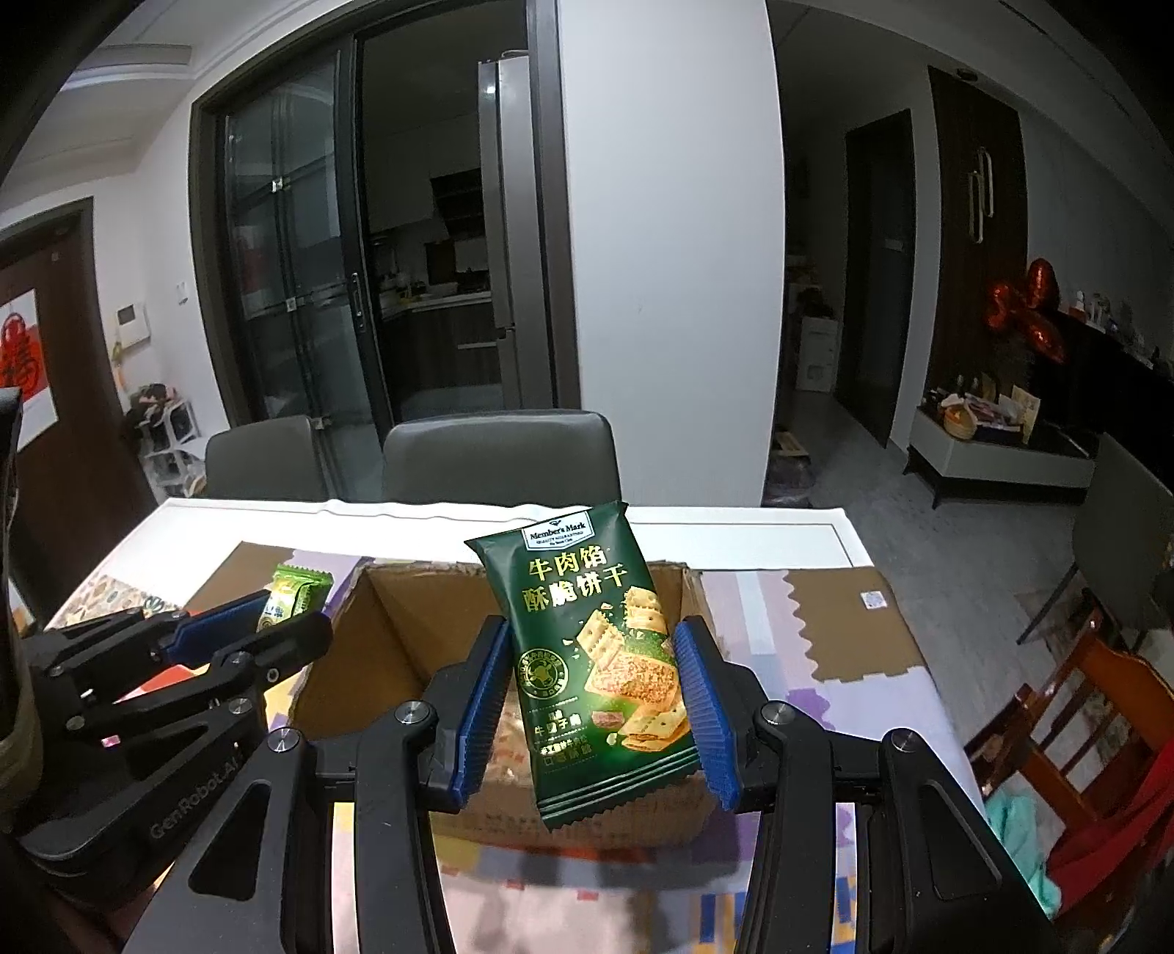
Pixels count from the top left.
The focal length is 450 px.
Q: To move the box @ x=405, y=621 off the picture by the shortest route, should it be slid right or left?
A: left
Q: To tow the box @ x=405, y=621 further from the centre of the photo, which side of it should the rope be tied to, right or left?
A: left
